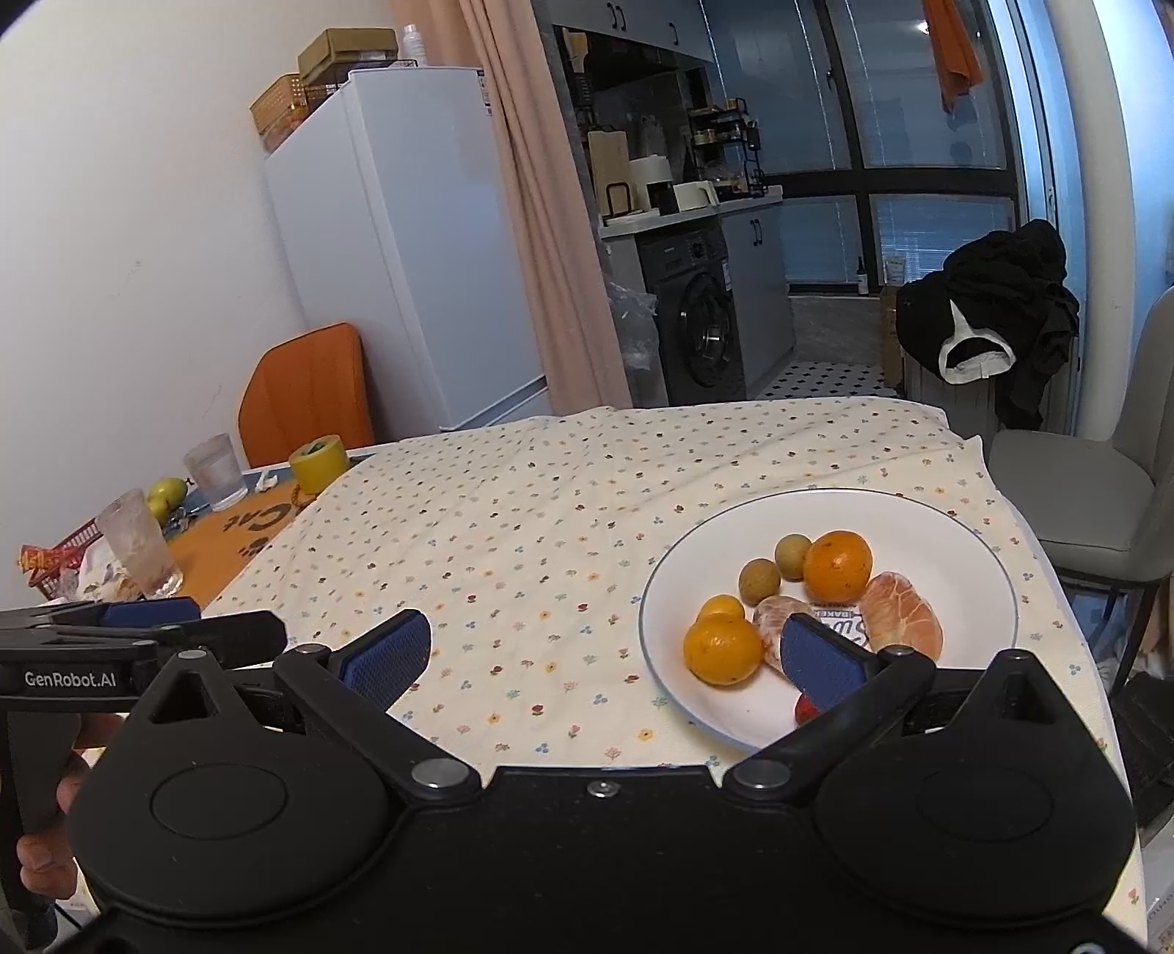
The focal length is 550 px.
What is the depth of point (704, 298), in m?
1.942
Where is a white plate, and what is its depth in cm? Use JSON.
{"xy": [915, 541], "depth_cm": 30.2}
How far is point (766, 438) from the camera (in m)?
0.521
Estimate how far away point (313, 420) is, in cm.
122.3
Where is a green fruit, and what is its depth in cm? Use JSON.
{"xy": [792, 548], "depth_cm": 32.3}
